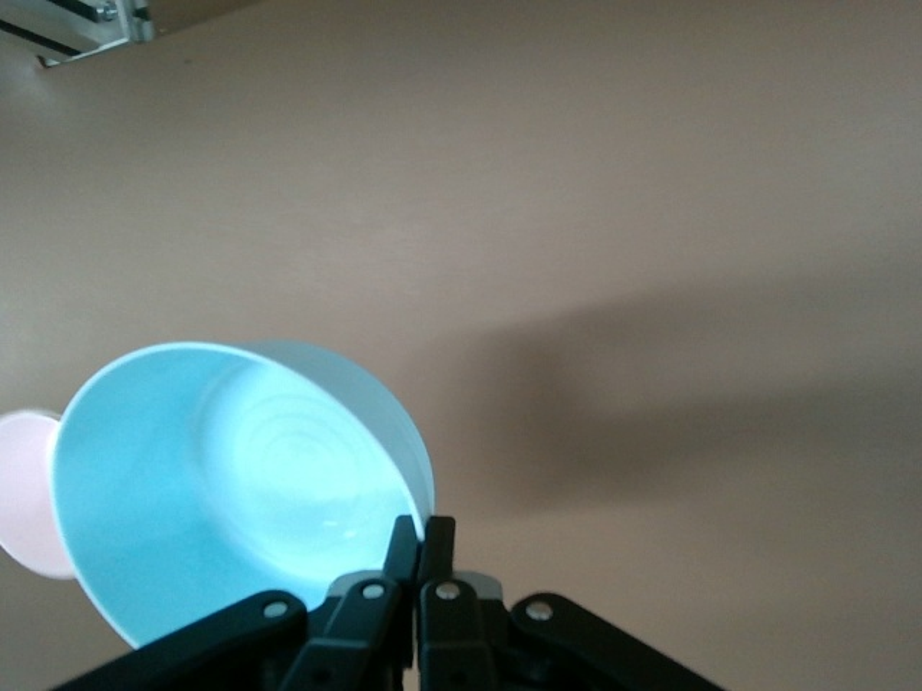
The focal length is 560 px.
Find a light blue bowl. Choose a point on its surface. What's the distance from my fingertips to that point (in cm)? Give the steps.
Where the fingertips would meet: at (427, 550), depth ≈ 16.4 cm
Light blue bowl: at (222, 474), depth ≈ 20.0 cm
Forward = object depth − fingertip depth = 20.0 − 16.4 = 3.6 cm
Right of the fingertips ≈ -7.6 cm
Down from the fingertips ≈ -1.4 cm
Straight-line distance = √(forward² + right² + down²) = √(3.6² + (-7.6)² + (-1.4)²) = 8.5 cm
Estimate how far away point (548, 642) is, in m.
0.101
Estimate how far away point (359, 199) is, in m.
0.350
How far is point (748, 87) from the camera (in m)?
0.293
